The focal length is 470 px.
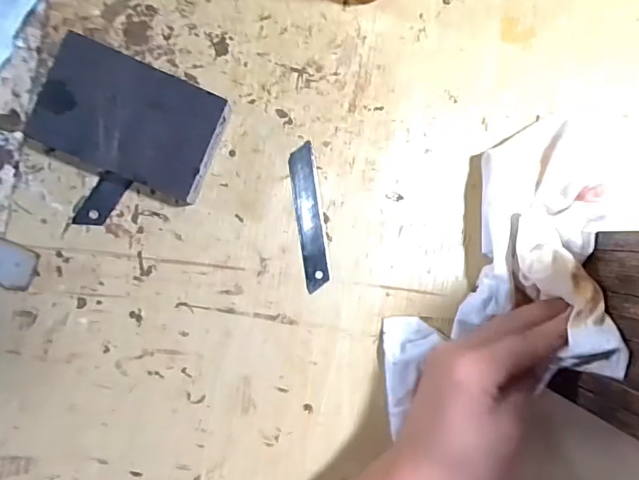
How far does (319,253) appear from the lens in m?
0.33

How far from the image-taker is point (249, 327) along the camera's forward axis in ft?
1.06

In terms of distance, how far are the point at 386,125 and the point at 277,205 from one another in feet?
0.32

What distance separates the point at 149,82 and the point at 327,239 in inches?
5.85

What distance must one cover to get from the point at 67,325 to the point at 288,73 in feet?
0.72

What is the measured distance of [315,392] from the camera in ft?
1.07

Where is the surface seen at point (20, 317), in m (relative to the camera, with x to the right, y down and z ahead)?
(-0.184, 0.048, 0.307)

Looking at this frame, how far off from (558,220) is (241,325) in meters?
0.22

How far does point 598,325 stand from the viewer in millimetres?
253

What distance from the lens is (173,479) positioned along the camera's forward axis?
1.040 ft

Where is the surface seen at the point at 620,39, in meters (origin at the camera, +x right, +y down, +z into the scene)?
(0.234, -0.156, 0.344)

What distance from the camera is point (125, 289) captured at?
1.048ft

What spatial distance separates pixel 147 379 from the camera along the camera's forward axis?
0.32m

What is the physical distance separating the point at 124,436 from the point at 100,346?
6.3cm

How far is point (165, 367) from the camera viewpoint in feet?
1.05

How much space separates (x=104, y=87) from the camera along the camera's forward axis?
0.29m

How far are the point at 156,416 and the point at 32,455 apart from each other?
76 millimetres

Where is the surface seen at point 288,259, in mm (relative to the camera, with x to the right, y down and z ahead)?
(-21, 14, 327)
